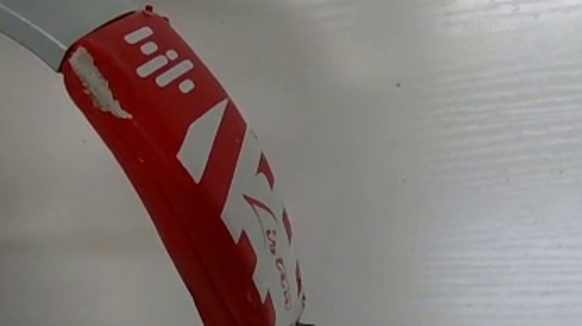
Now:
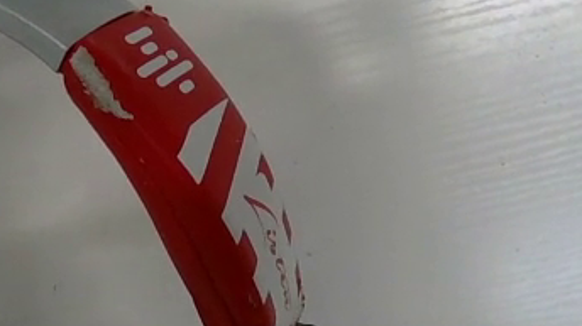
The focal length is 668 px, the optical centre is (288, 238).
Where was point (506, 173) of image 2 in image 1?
[401, 96]
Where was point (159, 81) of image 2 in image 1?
on the gripper
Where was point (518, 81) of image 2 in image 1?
out of view
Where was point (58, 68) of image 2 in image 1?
on the gripper
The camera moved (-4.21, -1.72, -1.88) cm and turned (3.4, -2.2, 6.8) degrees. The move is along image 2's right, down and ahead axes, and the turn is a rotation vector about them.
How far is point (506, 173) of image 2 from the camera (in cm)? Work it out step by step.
In image 1: (401, 96)
Lens distortion: small
With the camera's turn undone = (401, 96) rotated by (-3.4, 2.2, -6.8) degrees = (411, 122)
Disparity in x = 411 - 506 = -95 px
Pixels from centre = 411 - 288 = 123 px
Depth = (focal length * move right - pixels from centre * move ahead) / disparity = (668 * (-4.21) - 123 * (-1.88)) / (-95) = (-2812.28 - (-231.24)) / (-95) = -2581.04 / (-95) = 27.2 cm
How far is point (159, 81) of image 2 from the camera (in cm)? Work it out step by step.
In image 1: it moves with the camera, so can't triangulate
Depth by eye: about 10.2 cm
